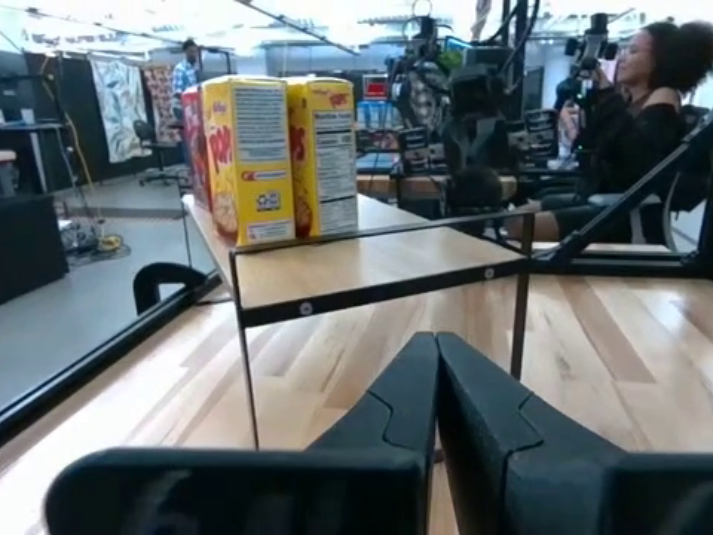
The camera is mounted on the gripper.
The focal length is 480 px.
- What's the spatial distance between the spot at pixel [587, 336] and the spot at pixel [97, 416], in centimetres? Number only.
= 49.5
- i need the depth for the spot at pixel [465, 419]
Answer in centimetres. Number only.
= 7.5
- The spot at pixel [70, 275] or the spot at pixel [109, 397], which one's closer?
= spot at pixel [109, 397]
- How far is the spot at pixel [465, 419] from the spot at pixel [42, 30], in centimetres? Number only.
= 526.6
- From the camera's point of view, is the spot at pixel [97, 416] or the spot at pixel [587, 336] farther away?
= spot at pixel [587, 336]
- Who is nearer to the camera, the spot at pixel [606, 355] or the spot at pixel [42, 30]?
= spot at pixel [606, 355]
